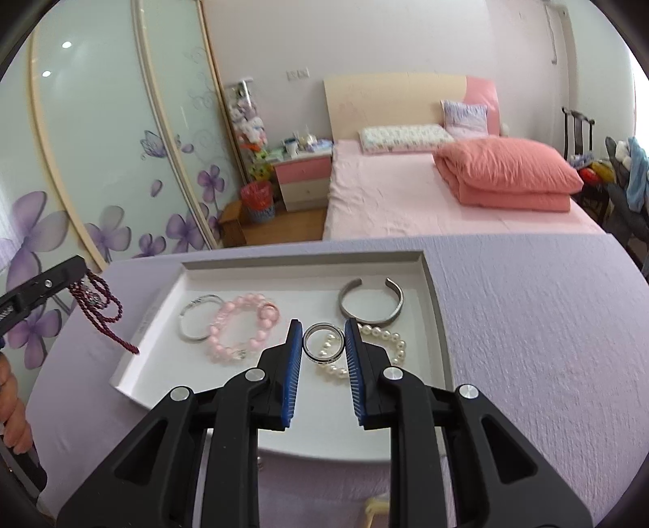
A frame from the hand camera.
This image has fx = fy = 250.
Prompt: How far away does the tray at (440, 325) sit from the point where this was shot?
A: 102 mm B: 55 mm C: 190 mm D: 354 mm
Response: C

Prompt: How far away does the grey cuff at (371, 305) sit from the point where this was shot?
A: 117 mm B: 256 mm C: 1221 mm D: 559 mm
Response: B

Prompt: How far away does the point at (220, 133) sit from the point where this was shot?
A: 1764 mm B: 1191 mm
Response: A

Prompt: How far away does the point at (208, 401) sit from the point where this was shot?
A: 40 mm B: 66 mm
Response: B

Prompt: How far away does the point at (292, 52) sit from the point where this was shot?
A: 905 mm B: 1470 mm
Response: B

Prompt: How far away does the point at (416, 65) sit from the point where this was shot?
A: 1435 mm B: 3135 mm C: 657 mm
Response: A

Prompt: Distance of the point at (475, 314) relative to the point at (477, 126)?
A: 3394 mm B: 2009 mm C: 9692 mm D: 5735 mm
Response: B

